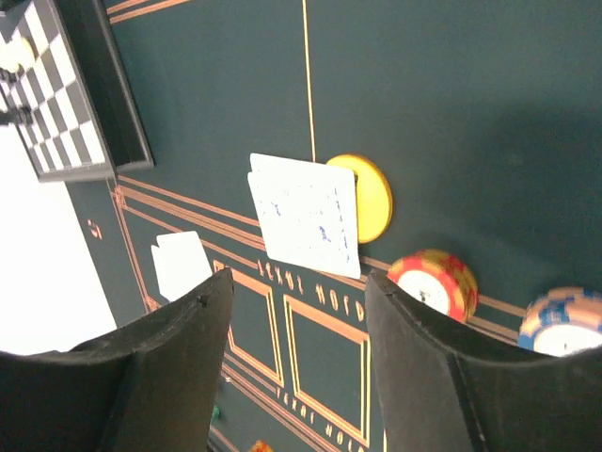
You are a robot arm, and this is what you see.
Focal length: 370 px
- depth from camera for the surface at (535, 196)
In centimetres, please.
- I'd estimate 14.2 cm.
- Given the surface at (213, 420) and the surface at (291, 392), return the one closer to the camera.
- The surface at (291, 392) sits closer.
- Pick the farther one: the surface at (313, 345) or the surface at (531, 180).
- The surface at (313, 345) is further away.
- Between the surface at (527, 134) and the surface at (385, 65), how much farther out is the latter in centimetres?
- My estimate is 2.8 cm.
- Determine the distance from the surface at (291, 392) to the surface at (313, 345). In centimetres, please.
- Best guess: 8.2 cm.
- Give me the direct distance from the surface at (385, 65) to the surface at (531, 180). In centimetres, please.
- Roughly 7.8 cm in a straight line.
